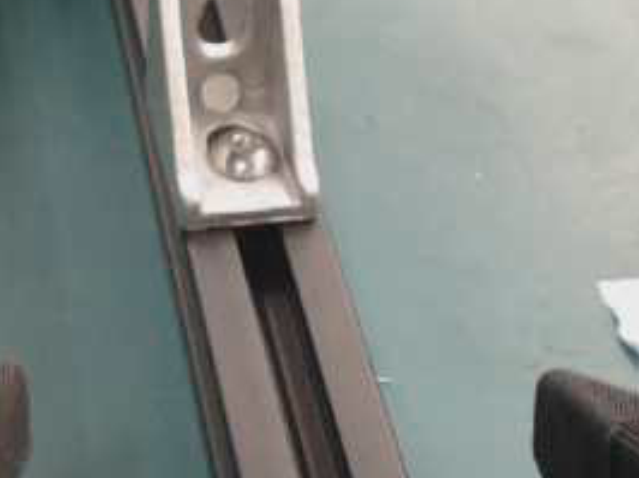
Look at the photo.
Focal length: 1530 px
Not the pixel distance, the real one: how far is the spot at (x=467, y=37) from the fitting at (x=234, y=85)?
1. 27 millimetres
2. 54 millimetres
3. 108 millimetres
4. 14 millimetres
3
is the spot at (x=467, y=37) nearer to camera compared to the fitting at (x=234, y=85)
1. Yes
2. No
2
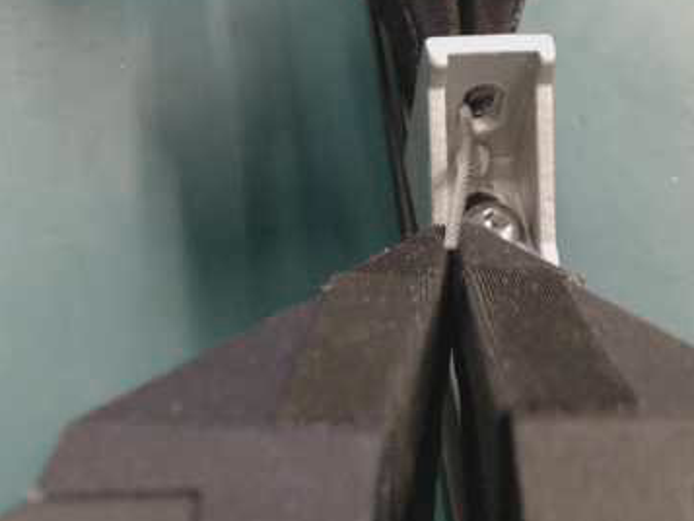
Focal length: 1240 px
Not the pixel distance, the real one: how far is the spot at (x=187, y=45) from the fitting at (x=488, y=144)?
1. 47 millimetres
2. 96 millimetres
2
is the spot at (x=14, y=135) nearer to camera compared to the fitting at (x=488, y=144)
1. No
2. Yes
1
